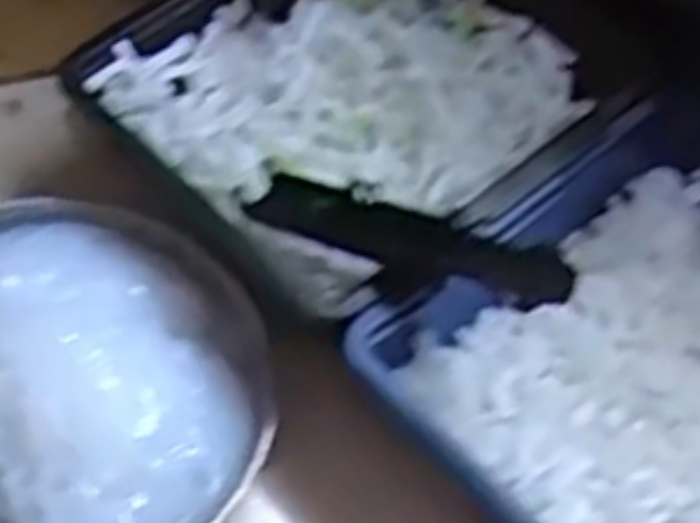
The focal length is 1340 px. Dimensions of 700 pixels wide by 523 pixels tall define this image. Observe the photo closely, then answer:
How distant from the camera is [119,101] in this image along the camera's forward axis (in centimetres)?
46.4

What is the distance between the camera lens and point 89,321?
0.434 m

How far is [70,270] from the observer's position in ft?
1.477

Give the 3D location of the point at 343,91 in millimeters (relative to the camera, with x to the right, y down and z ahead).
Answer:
(-3, -61, 484)

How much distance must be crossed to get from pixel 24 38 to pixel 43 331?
16.1 cm

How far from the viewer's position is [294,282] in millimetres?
441

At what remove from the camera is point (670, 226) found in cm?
46.4

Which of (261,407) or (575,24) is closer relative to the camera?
(261,407)

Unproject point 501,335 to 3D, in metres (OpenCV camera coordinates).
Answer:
(0.050, 0.024, 0.440)

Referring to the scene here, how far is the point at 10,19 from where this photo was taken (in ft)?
1.772

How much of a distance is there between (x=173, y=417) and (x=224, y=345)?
38 millimetres

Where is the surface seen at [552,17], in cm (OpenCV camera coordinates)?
(7.4, -8.9, 48.9)

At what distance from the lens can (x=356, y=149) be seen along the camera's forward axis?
47.7 centimetres

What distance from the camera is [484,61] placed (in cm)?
48.1

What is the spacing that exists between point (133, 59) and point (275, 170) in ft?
0.220

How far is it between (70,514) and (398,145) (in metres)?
0.171

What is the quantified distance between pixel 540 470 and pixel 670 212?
0.366 feet

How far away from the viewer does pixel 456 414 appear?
0.414 m

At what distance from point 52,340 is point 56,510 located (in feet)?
0.176
